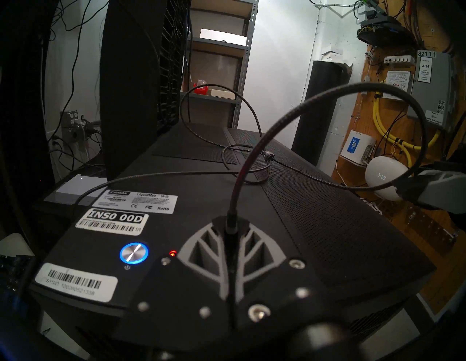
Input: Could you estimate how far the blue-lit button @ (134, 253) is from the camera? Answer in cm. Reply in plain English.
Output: The blue-lit button @ (134, 253) appears at a camera distance of 10.6 cm.
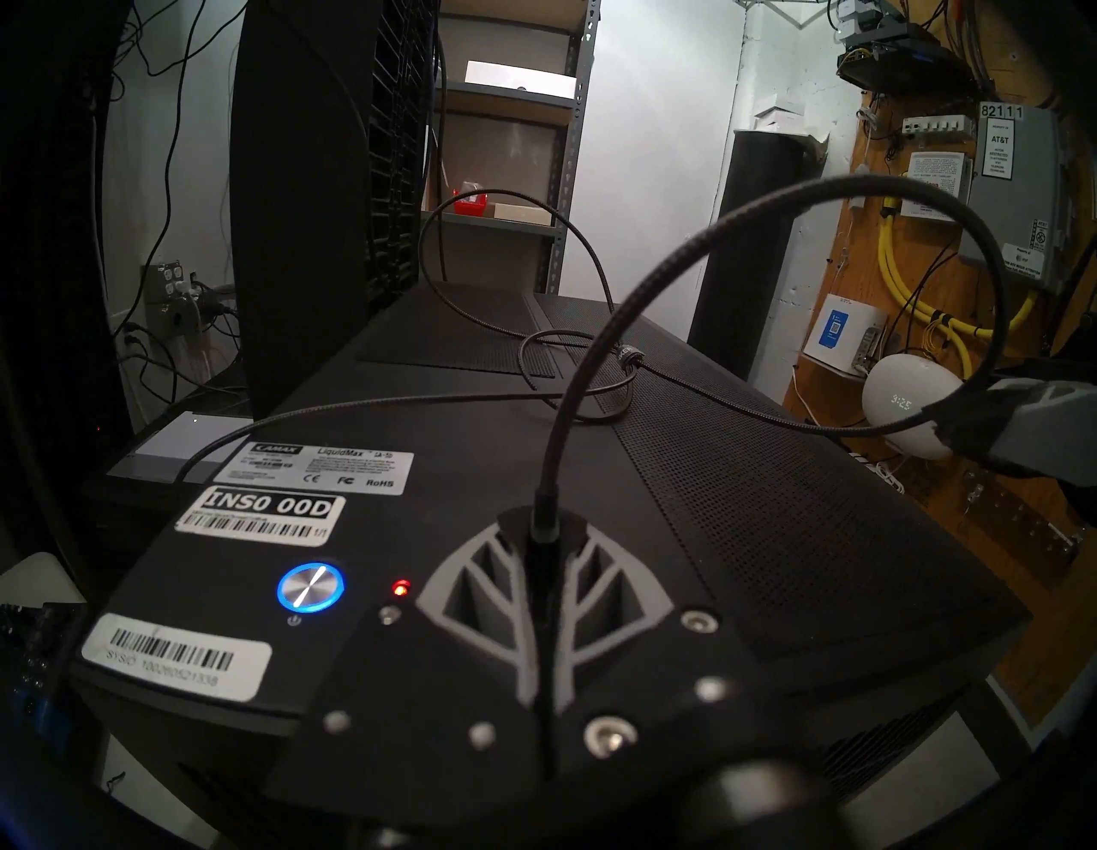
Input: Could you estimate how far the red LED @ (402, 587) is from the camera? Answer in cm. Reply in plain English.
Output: The red LED @ (402, 587) appears at a camera distance of 11.2 cm.
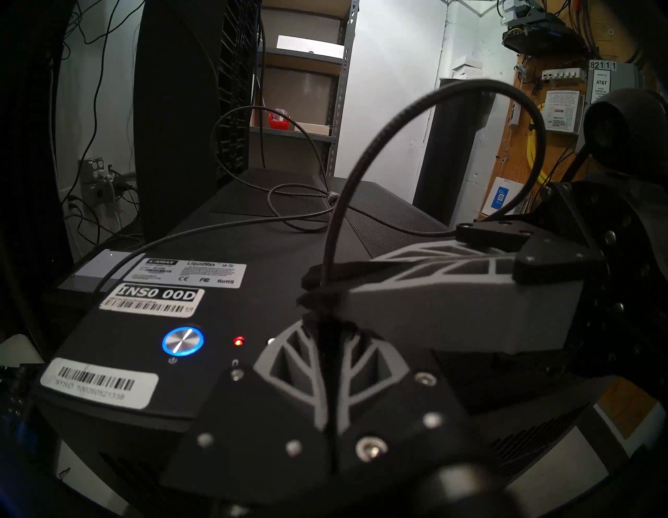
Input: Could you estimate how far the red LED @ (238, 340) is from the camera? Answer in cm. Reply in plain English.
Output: The red LED @ (238, 340) appears at a camera distance of 11.2 cm.
